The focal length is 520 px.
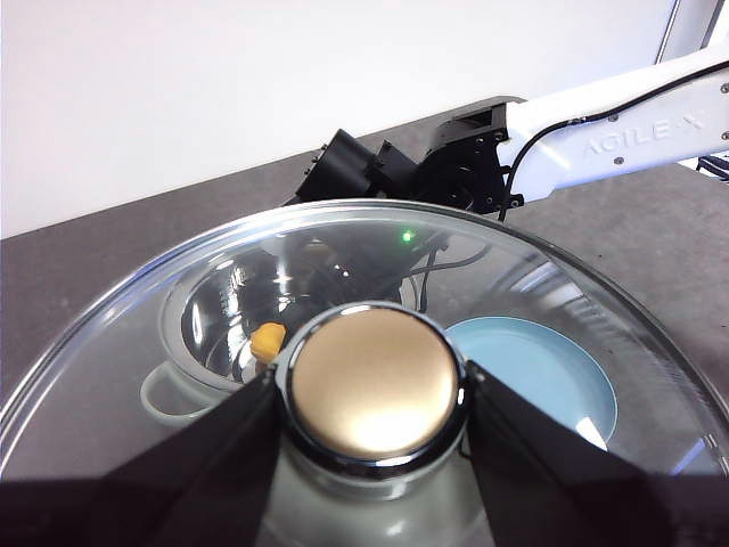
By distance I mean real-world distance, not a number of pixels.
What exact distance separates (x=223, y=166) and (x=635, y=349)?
0.854m

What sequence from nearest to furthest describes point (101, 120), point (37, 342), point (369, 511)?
1. point (369, 511)
2. point (37, 342)
3. point (101, 120)

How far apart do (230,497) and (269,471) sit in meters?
0.021

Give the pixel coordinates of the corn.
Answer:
(270, 340)

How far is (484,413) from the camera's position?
4.16 inches

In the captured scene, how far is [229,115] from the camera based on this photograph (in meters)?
0.880

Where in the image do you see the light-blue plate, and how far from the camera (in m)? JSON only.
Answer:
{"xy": [535, 369], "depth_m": 0.518}

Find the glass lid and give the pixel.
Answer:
(127, 377)

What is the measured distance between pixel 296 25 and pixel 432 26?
30.1 centimetres

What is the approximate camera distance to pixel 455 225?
21.6 centimetres

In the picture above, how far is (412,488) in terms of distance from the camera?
0.110 m

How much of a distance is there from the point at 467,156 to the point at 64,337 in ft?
0.987

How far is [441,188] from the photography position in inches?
16.40

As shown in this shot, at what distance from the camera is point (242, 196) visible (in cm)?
87.2

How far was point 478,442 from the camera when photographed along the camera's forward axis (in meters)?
0.111

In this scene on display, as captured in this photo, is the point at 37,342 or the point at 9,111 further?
the point at 9,111

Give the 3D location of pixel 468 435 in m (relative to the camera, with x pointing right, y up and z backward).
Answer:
(0.022, -0.036, -0.117)

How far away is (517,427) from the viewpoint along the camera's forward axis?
0.094 metres

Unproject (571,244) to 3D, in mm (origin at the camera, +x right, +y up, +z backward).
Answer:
(295, 44, -771)

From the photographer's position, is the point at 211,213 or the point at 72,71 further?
the point at 211,213
